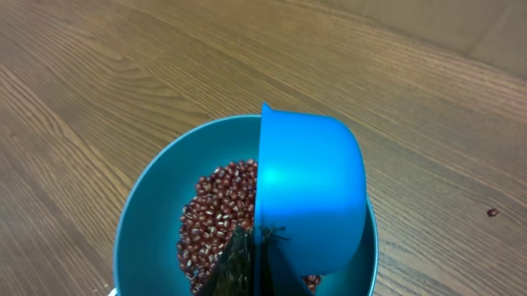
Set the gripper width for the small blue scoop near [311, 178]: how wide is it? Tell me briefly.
Around 4.3 centimetres, I'd say.
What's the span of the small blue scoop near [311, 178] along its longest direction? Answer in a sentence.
It's about 6.9 centimetres long.
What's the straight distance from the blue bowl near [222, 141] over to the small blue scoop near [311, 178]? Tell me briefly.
Roughly 13.3 centimetres.
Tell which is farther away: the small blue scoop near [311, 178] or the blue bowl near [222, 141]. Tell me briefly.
The blue bowl.
